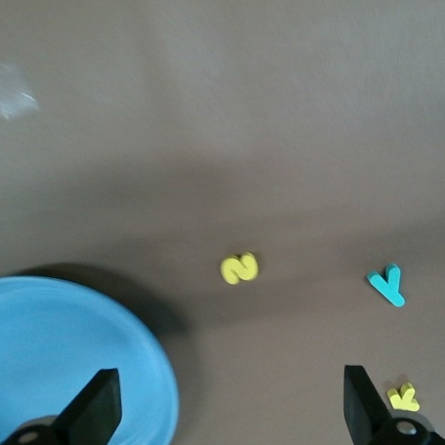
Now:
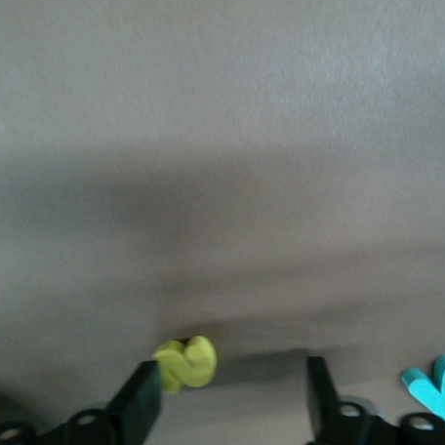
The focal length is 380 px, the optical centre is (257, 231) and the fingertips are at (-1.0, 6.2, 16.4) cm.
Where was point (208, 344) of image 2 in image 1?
[253, 257]
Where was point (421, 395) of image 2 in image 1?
[376, 284]
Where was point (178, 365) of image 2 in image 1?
[236, 267]
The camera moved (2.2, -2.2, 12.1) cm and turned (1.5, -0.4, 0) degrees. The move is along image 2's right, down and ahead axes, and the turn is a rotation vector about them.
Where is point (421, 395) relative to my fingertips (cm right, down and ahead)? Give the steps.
Match in image 1: (376, 284)
Lens distortion: small
With the camera's turn undone = (376, 284) rotated by (-1.5, 0.4, 0) degrees = (379, 294)
Shift in y = 294 − 395 = -101 px
Pixels from centre = 294 − 231 = 63 px
Depth = (focal length × move down − pixels from centre × move ahead) / shift = (380 × (-2.2) − 63 × 12.1) / (-101) = (-836 − 762.3) / (-101) = -1598.3 / (-101) = 15.8 cm
Right of the camera = (x − centre x) × depth / focal length = (421 − 257) × 15.8 / 380 = 6.8 cm
Down from the camera = (y − centre y) × depth / focal length = (395 − 231) × 15.8 / 380 = 6.8 cm
From the fingertips = (right, down, depth) − fingertips = (6.8, 6.8, 15.8) − (-1.0, 6.2, 16.4) = (7.8, 0.6, -0.6) cm
Would the fingertips close on that exact spot? no
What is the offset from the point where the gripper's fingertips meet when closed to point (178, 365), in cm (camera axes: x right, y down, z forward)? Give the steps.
Match in image 1: (236, 267)
Lens distortion: small
With the camera's turn undone = (236, 267) rotated by (-1.5, 0.4, 0) degrees = (239, 277)
Shift in y = 277 − 365 = -88 px
Pixels from centre = 277 − 231 = 46 px
Depth = (focal length × move down − pixels from centre × move ahead) / shift = (380 × (-2.2) − 46 × 12.1) / (-88) = (-836 − 556.6) / (-88) = -1392.6 / (-88) = 15.8 cm
Right of the camera = (x − centre x) × depth / focal length = (178 − 257) × 15.8 / 380 = -3.3 cm
Down from the camera = (y − centre y) × depth / focal length = (365 − 231) × 15.8 / 380 = 5.6 cm
From the fingertips = (right, down, depth) − fingertips = (-3.3, 5.6, 15.8) − (-1.0, 6.2, 16.4) = (-2.3, -0.6, -0.6) cm
Would the fingertips close on that exact spot? maybe
